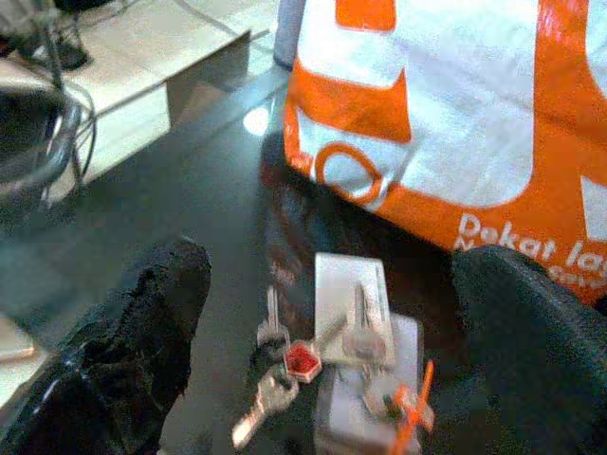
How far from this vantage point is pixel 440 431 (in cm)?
22.1

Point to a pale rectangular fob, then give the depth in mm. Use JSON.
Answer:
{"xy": [340, 292], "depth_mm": 269}

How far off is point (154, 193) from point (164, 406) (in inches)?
10.22

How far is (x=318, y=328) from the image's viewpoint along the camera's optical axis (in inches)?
9.77

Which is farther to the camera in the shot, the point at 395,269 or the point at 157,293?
the point at 395,269

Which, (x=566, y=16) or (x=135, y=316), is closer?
(x=135, y=316)

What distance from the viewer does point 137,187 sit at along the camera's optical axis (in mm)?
308

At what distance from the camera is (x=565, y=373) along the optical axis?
6.3 cm

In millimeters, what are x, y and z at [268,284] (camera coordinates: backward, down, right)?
(-271, 42, -25)

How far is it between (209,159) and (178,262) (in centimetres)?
27.2

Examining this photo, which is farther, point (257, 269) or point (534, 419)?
point (257, 269)

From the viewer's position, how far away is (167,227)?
28.7cm

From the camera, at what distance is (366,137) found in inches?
10.41

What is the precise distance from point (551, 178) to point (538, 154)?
0.61 inches

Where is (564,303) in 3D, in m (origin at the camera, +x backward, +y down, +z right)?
(-0.068, 0.014, 0.047)

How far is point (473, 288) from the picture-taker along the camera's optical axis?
0.306ft

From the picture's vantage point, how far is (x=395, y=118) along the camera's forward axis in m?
0.244

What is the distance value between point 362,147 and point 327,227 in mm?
75
